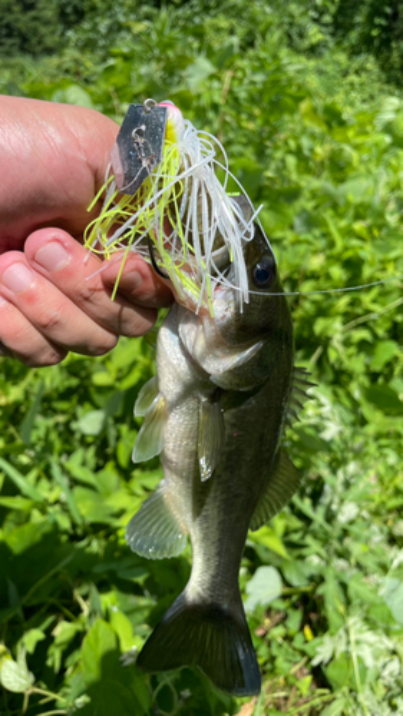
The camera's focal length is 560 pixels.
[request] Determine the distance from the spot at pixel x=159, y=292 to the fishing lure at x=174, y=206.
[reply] 4.0 cm.
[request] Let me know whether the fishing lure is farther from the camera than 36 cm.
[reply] No.
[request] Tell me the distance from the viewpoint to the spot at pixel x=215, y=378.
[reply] 25.8 cm.
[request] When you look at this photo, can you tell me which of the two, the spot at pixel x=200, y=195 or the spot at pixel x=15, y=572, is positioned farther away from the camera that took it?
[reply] The spot at pixel x=15, y=572.
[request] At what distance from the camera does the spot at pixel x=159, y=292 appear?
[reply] 26.6 cm.
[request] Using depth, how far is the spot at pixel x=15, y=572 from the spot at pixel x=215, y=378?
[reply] 17.6 cm.
